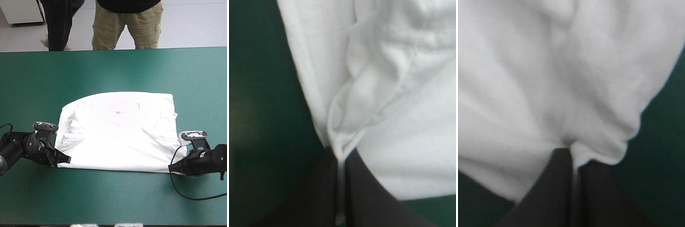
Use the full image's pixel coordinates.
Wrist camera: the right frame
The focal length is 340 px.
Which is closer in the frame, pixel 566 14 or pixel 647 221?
pixel 647 221

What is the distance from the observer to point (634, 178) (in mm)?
126

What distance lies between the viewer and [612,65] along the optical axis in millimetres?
112

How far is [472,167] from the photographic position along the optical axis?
138 mm

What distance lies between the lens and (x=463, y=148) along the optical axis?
5.18 inches

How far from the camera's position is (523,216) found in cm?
7.9

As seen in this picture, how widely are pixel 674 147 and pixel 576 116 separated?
0.035m

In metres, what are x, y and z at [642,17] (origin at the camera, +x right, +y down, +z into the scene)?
(0.023, -0.031, 0.110)

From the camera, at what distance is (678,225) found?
0.410 feet

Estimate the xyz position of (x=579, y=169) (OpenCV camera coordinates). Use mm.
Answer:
(2, 17, 105)

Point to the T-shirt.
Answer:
(489, 50)

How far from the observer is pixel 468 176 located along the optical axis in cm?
14.2

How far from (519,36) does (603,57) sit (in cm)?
3.3

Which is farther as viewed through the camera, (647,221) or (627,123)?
(627,123)

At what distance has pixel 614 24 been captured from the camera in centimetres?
11.2

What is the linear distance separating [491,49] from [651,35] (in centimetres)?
5.8
